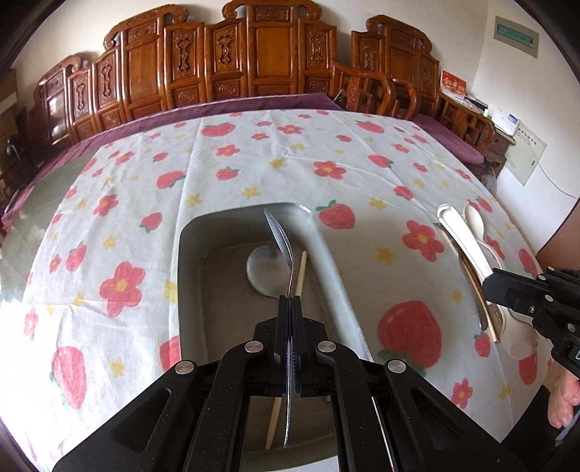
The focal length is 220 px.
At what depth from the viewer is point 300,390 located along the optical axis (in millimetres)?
65

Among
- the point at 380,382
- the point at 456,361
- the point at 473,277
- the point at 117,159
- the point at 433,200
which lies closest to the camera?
the point at 380,382

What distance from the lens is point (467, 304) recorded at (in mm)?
207

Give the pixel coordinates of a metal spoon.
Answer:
[285,247]

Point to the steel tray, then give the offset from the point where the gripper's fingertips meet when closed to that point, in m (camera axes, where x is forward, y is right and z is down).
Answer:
(189, 291), offset (0.040, -0.084, 0.002)

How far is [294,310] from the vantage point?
4.16 inches

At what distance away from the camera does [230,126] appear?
1.444 ft

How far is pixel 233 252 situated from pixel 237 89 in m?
1.092

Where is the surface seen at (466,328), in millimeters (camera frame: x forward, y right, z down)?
(188, 209, 95)

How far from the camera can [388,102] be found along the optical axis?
0.608 meters

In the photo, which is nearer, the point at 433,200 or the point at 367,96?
the point at 433,200

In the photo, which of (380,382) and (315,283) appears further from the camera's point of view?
(315,283)

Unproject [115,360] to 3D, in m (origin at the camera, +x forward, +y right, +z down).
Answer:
(0.148, -0.172, 0.112)

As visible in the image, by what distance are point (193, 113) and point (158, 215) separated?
807 mm

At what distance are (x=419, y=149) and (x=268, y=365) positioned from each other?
58.6cm

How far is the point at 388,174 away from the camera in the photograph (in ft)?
1.166

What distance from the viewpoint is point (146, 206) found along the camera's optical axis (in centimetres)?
27.5

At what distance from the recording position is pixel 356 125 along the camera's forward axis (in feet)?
1.616

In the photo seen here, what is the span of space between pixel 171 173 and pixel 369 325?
364 mm
